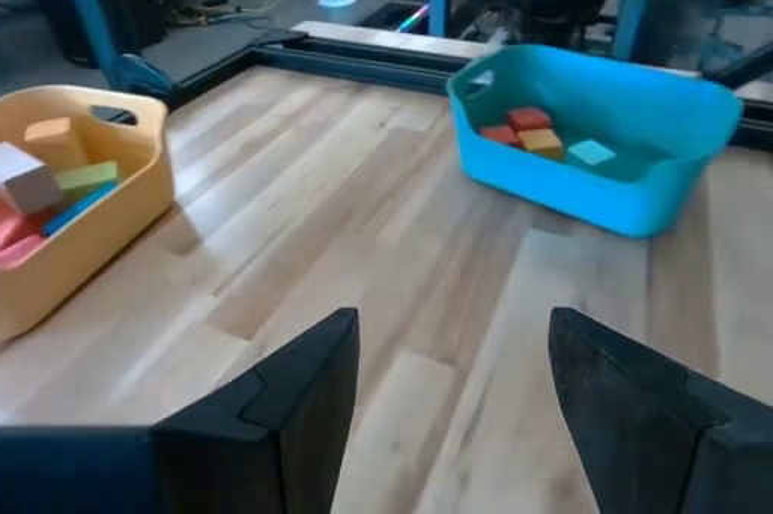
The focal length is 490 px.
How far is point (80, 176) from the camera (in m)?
0.377
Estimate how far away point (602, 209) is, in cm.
35.9
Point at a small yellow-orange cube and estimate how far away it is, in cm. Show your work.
Pixel: (540, 140)
Endpoints: (517, 133), (563, 148)
Size in the image = √((563 - 517)² + (148 - 133)²) = 48 px
True size ≈ 4.2 cm
Depth = focal length · true size / size in the image = 490 · 4.2 / 48 = 42.9 cm
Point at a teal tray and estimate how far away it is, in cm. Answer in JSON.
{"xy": [660, 116], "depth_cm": 42.4}
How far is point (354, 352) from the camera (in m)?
0.096
